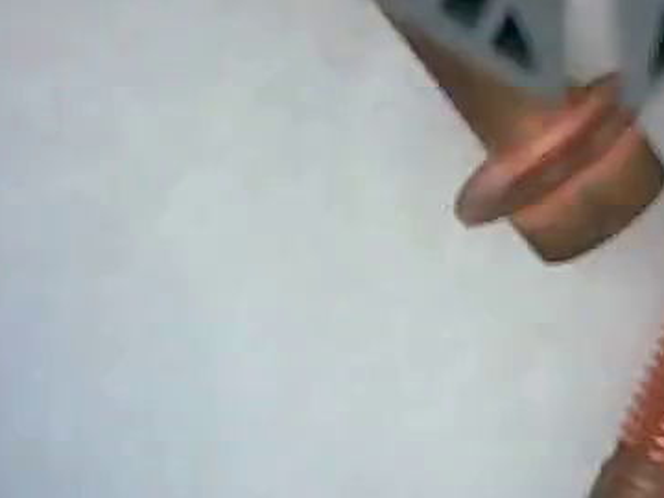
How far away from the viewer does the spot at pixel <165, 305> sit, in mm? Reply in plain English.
The depth of the spot at pixel <165, 305> is 168 millimeters.

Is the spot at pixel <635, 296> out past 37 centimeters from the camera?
Nope

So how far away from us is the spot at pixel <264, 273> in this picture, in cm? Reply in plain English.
The camera sees the spot at pixel <264, 273> at a depth of 17.1 centimeters.

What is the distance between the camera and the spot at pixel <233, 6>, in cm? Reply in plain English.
The camera is separated from the spot at pixel <233, 6> by 19.0 centimeters.

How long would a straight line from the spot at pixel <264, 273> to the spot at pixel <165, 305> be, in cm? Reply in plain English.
The estimated distance from the spot at pixel <165, 305> to the spot at pixel <264, 273> is 2.1 centimeters.

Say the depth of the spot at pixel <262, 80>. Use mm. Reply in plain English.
Seen from the camera, the spot at pixel <262, 80> lies at a depth of 184 millimeters.

